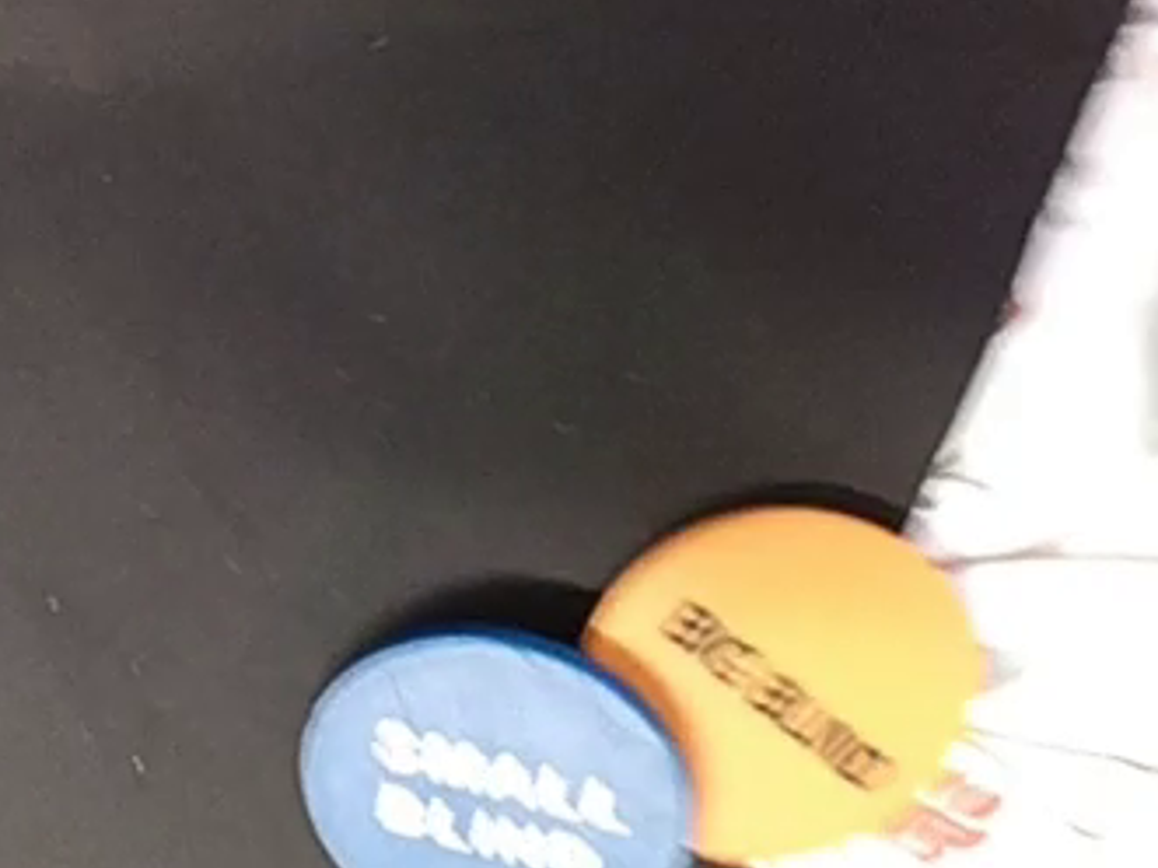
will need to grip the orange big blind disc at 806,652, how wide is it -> 4 cm
